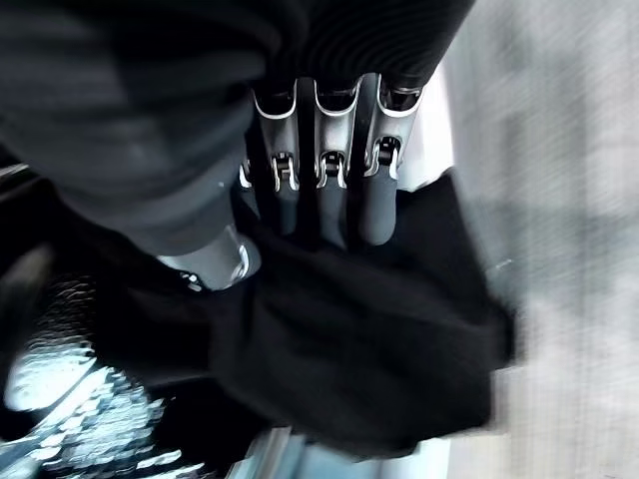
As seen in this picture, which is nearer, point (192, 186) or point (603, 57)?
point (192, 186)

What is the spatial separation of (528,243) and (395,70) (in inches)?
13.96

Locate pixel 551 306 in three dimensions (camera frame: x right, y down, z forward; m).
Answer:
(0.274, 0.060, 0.350)

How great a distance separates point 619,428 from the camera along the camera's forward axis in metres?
0.341

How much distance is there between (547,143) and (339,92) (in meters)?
0.335

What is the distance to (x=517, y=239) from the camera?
0.351 meters

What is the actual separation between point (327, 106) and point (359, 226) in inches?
1.74

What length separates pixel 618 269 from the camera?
31.0 centimetres

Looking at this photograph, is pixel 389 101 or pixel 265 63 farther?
pixel 389 101

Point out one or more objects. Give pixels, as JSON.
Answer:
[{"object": "shiny drum", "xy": [61, 419]}, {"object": "dark garment", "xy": [380, 349]}]

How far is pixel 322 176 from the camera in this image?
0.348 feet

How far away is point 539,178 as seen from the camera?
32.7cm

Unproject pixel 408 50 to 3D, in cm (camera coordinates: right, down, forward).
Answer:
(2.2, -4.3, 6.7)

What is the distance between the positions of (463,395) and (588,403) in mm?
353

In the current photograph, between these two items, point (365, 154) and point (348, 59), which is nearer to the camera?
point (348, 59)

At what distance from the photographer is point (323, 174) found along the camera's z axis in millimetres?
106

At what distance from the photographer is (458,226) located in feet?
0.429

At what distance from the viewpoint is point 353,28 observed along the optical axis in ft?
0.200
